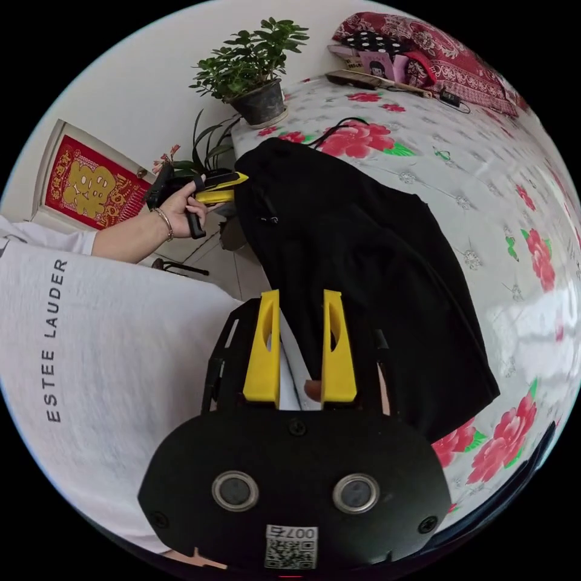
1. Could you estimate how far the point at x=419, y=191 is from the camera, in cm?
around 26.4 centimeters
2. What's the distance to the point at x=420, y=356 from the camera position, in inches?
around 8.3 inches
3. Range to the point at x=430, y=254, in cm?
around 23.1 centimeters
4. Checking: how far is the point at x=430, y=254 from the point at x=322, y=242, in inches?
around 7.7 inches
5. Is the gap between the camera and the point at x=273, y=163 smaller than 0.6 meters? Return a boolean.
true
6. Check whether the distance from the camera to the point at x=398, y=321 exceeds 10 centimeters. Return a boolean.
true
